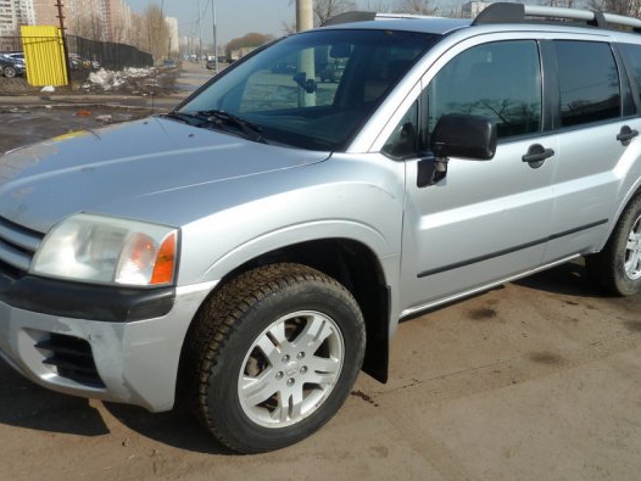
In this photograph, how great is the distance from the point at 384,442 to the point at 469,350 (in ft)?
3.53

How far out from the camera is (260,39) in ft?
245

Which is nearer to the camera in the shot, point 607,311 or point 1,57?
point 607,311

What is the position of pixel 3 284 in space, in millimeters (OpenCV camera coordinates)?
(-1143, 158, 2210)

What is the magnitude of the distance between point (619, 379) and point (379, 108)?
1.98m

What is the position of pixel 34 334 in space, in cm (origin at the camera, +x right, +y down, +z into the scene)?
(-101, 33, 217)

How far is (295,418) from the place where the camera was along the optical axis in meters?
2.61

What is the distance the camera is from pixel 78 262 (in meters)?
2.14

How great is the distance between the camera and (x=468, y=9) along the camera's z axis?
981 centimetres

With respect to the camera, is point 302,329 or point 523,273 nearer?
point 302,329

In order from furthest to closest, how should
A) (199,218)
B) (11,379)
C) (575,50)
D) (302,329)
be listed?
(575,50) → (11,379) → (302,329) → (199,218)

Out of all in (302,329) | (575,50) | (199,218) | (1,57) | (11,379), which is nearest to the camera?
(199,218)

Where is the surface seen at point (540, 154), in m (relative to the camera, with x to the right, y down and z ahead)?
(1.18, -0.46, 3.29)

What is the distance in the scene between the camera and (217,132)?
9.84 ft

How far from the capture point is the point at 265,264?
2.50 m

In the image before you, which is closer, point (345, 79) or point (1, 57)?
point (345, 79)

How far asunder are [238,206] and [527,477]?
1616mm

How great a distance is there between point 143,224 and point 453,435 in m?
1.66

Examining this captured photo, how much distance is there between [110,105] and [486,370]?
16345 mm

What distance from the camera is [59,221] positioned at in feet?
7.10

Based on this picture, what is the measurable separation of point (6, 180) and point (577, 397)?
2872mm

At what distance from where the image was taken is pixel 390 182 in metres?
2.66

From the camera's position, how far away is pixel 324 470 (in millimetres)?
2506
